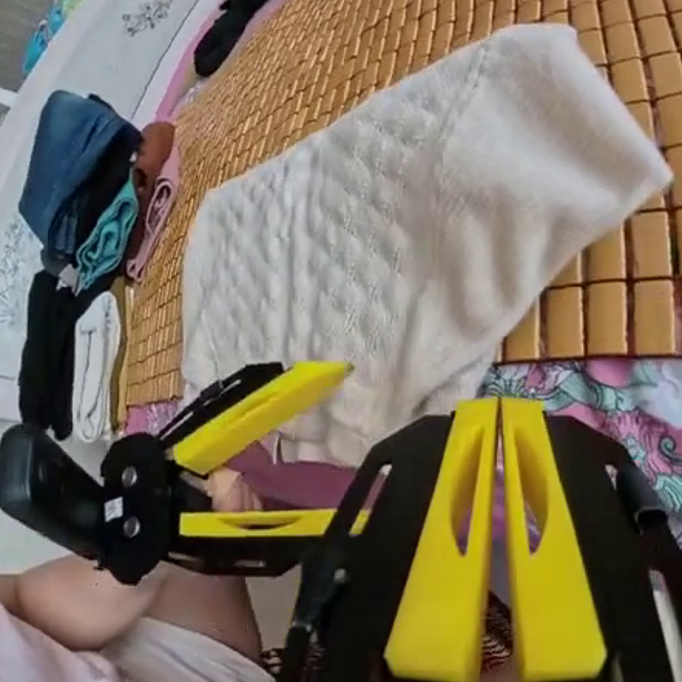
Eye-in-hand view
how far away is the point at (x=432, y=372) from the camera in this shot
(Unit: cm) roughly 23.7cm
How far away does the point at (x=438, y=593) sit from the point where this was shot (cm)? roughly 6.2cm
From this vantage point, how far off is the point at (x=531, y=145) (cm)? roughly 20.0cm
